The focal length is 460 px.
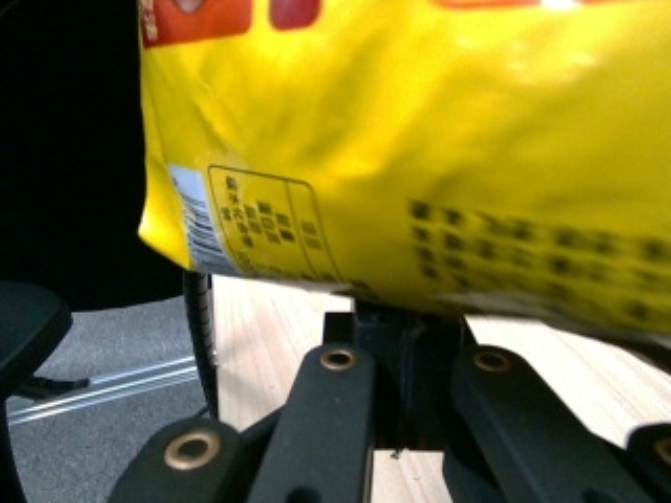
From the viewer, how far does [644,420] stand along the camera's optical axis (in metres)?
0.203

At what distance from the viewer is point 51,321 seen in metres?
0.259

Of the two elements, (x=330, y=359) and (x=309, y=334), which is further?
(x=309, y=334)

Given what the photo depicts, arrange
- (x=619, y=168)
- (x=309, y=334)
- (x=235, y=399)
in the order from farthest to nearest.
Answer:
(x=309, y=334), (x=235, y=399), (x=619, y=168)

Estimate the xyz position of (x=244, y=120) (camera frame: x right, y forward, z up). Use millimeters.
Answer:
(-12, 62, 18)

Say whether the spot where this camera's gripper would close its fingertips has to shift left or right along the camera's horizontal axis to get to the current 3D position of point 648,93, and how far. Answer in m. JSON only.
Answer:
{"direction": "right", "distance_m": 0.017}

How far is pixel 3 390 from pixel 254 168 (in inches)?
9.57

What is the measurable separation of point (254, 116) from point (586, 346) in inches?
9.61

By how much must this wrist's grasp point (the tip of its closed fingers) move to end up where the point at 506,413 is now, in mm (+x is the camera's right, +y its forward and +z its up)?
(12, -52, -15)

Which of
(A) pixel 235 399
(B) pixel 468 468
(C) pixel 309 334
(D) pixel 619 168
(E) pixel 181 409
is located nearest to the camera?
(D) pixel 619 168

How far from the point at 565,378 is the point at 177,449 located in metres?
0.223

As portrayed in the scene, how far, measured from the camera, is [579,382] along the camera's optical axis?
22.5 centimetres

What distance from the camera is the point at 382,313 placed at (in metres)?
0.080

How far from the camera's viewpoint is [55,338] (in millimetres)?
261

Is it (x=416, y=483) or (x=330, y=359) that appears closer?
(x=330, y=359)

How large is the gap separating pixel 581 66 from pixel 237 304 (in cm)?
29.0

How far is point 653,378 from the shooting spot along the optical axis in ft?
0.724

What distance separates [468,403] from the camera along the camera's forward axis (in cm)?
6.6

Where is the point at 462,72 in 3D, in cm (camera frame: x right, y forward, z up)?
(1.3, 4.7, 1.9)

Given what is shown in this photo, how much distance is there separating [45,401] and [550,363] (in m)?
1.226

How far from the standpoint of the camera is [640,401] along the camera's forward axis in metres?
0.212

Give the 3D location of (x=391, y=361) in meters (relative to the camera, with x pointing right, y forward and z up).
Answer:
(0.010, 0.079, -0.019)

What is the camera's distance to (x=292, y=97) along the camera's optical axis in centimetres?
5.7

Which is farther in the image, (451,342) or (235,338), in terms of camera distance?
(235,338)

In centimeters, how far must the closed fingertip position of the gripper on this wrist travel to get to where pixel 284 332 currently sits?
18.3

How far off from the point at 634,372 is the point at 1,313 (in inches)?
13.42

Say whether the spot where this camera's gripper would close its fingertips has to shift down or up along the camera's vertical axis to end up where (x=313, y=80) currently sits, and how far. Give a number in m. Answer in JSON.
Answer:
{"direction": "up", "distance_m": 0.027}
